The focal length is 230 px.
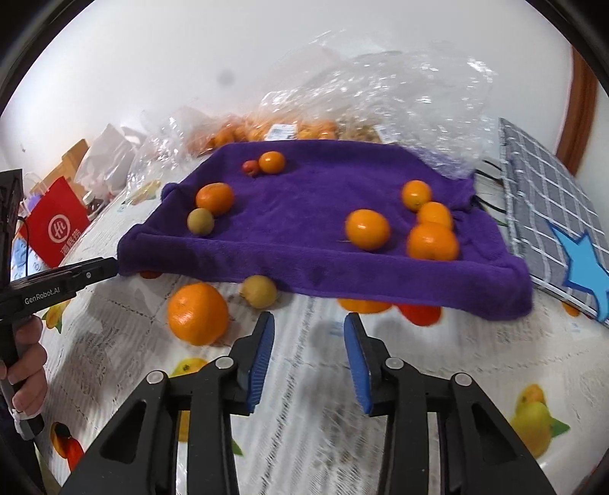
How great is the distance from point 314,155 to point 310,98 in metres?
0.16

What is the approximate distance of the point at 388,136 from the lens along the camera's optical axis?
300 mm

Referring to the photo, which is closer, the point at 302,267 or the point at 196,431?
the point at 196,431

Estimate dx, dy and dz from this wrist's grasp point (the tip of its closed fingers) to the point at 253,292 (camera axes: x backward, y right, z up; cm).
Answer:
(-2.5, -3.8, 1.4)

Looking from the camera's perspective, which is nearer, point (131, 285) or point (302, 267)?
point (302, 267)

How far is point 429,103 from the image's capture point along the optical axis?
24.7 cm

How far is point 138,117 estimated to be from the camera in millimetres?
454

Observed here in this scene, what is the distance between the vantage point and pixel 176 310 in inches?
5.09

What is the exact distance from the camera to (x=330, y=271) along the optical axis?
5.99 inches

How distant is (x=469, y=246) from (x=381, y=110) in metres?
0.24

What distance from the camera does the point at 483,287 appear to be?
5.14 inches

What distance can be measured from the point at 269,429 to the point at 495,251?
20.9cm

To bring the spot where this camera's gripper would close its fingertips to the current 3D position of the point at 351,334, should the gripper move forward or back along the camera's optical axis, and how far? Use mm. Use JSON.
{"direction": "back", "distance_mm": 25}

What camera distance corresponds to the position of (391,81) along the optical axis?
0.883ft

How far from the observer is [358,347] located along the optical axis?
0.09 metres

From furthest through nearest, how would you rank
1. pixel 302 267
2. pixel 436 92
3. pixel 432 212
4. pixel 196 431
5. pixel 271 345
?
pixel 436 92
pixel 432 212
pixel 302 267
pixel 271 345
pixel 196 431

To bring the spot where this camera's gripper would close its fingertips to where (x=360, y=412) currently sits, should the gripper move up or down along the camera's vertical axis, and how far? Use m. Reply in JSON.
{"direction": "down", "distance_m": 0.052}

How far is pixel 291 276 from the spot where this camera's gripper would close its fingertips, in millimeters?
43

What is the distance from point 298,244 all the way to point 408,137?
22.2 centimetres

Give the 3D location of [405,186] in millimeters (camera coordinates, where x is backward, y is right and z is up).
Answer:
(-217, 99, 74)

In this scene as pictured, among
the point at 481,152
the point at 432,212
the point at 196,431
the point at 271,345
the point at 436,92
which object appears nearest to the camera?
the point at 196,431

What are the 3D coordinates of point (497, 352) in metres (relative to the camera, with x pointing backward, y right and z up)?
(-0.121, 0.139, -0.069)

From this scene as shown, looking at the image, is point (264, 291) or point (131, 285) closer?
point (264, 291)

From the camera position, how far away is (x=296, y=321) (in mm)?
159

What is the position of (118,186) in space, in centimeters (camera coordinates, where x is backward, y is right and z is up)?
(-44.3, -49.8, 19.0)

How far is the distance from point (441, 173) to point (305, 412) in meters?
0.28

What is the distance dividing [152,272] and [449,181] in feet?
1.11
